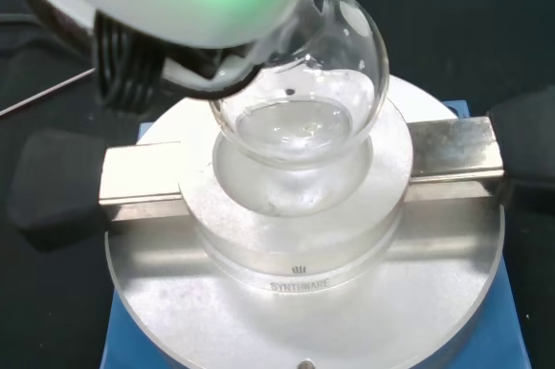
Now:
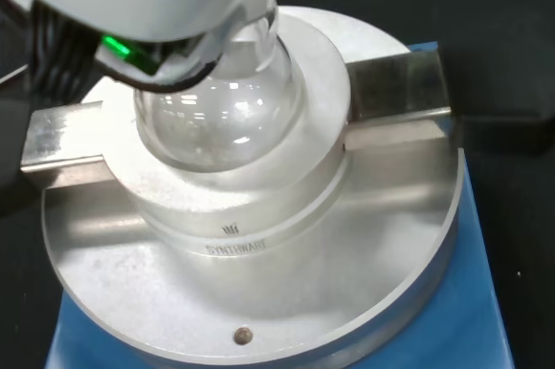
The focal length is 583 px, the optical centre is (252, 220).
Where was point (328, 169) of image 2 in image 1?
[390, 219]
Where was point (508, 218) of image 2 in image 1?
[516, 265]
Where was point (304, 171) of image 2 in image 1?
[373, 221]
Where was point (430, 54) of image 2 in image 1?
[482, 121]
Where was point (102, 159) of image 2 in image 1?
[181, 197]
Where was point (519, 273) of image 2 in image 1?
[527, 316]
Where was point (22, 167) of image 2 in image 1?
[100, 201]
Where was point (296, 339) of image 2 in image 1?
out of view
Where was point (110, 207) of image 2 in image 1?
[173, 240]
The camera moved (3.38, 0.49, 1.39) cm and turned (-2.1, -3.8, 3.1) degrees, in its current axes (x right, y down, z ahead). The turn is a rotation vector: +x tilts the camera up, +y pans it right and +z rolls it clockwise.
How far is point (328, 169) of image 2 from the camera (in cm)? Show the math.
Match in image 1: (390, 219)
Lens distortion: small
Without the rotation = (390, 219) rotated by (2.1, 3.8, -3.1) degrees = (431, 189)
Disparity in x = 431 - 328 = 103 px
Pixels from centre = 431 - 252 = 179 px
Depth = (focal length * move right - pixels from centre * move ahead) / disparity = (583 * 3.38 - 179 * 1.39) / 103 = (1970.54 - 248.81) / 103 = 1721.73 / 103 = 16.7 cm
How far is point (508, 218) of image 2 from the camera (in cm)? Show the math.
Match in image 1: (516, 265)
Lens distortion: small
Without the rotation = (516, 265) rotated by (2.1, 3.8, -3.1) degrees = (565, 229)
Disparity in x = 565 - 508 = 57 px
Pixels from centre = 565 - 252 = 313 px
Depth = (focal length * move right - pixels from centre * move ahead) / disparity = (583 * 3.38 - 313 * 1.39) / 57 = (1970.54 - 435.07) / 57 = 1535.47 / 57 = 26.9 cm
